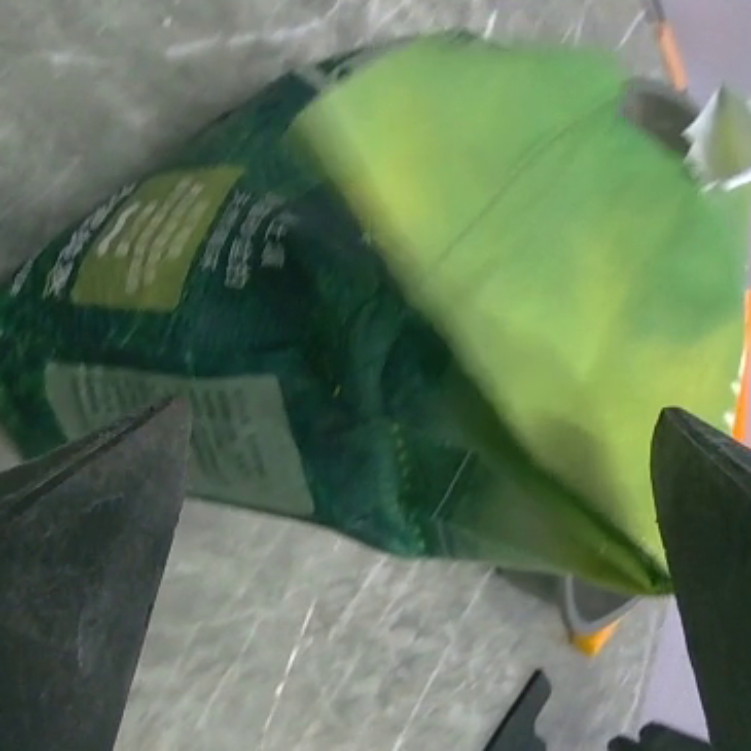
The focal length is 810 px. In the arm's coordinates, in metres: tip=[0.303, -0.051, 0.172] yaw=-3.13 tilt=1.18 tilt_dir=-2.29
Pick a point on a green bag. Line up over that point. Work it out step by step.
Green bag: at (422, 282)
Where the gripper would land: (60, 356)
Gap right in the image ≈ -0.003 m
Gap up in the image ≈ 0.025 m
Image right, in the arm's axes = (cos(yaw), sin(yaw)) = (cos(-3.13), sin(-3.13)) = (-1.000, -0.012)
Image up, in the arm's axes = (-sin(yaw), cos(yaw)) = (0.012, -1.000)
Move = gap right · image right + gap up · image up = -0.003 · (-1.000, -0.012) + 0.025 · (0.012, -1.000) = (0.003, -0.025) m
Goal = tip + move = (0.303, -0.051) + (0.003, -0.025) = (0.306, -0.076) m
Distance to move = √(0.003² + (-0.025)²) = 0.025 m
Already lined up (within 0.02 m)? 0.025 ≥ 0.02, so no
